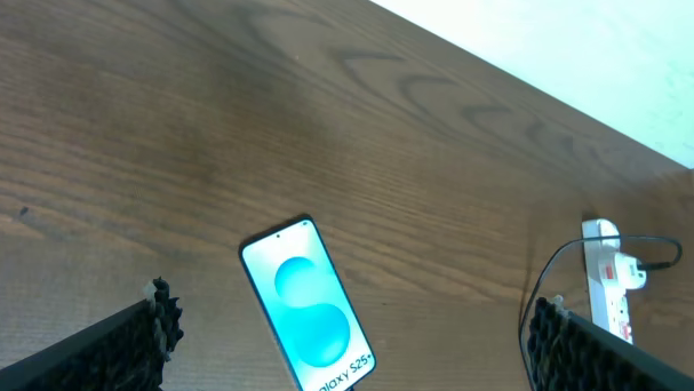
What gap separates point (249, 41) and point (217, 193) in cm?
16.1

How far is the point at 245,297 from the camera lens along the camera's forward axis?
31.9 cm

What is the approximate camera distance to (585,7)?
1.458ft

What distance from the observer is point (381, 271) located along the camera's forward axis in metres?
0.387

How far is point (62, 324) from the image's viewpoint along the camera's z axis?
26.0 centimetres

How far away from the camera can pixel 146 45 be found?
0.327 metres

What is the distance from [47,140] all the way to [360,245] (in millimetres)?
275

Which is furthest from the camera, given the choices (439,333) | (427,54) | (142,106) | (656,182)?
(656,182)

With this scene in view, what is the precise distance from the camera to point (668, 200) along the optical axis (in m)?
0.737

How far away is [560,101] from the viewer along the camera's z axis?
0.628 metres

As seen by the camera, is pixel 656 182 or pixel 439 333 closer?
pixel 439 333

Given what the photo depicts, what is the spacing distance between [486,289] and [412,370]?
14.2 cm

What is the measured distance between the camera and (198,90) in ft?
1.114

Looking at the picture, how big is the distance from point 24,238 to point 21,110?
0.095 metres

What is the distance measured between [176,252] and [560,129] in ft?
1.968

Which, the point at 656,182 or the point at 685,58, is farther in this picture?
the point at 656,182

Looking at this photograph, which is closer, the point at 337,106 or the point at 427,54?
the point at 337,106

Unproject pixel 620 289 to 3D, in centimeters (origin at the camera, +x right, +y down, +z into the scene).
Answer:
(39.7, 13.7, 52.6)

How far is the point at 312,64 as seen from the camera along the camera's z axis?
404mm

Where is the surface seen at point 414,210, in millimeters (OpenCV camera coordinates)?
(77, 18, 425)

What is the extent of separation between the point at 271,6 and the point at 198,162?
19.4cm

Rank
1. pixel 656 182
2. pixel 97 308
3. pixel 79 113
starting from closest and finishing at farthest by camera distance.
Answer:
pixel 97 308, pixel 79 113, pixel 656 182

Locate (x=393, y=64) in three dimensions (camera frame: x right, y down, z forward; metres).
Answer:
(0.059, -0.163, 0.461)
